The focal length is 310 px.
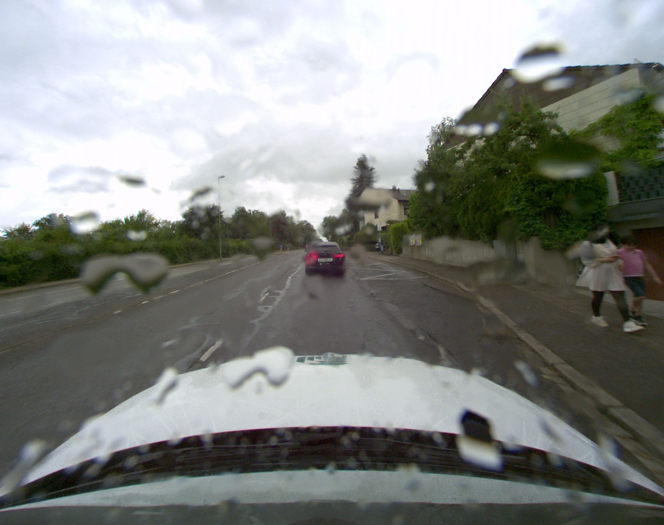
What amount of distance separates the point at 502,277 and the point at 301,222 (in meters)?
7.60

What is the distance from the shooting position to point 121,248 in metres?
24.3

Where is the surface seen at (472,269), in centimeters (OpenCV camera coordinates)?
(553, 25, 1255)

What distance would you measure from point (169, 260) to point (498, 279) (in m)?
28.2

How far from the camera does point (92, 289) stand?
40.8ft

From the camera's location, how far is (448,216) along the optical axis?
14.4 m

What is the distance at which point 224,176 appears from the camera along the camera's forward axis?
37.3 meters

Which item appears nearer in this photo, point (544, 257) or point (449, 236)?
point (544, 257)

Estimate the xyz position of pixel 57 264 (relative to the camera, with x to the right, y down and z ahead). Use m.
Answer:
(-16.86, 0.09, 18.24)

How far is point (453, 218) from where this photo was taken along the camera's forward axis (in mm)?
14347

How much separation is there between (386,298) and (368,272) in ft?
20.9

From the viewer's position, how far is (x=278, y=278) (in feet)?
42.5

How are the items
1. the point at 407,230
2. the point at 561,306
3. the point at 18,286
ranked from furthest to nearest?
the point at 407,230
the point at 18,286
the point at 561,306

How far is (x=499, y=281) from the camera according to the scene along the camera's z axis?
9.32m

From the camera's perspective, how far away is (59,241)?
65.2 feet

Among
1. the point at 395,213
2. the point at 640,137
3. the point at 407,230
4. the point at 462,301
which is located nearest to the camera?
the point at 462,301

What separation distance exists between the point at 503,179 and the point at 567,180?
5.99 ft

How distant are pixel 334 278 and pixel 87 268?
18.4 m

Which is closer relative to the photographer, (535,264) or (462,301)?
(462,301)

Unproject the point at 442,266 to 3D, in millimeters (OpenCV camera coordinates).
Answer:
(5206, 117, 14994)

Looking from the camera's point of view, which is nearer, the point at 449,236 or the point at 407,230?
the point at 449,236

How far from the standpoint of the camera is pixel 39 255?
55.9 feet

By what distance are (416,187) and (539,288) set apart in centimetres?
864
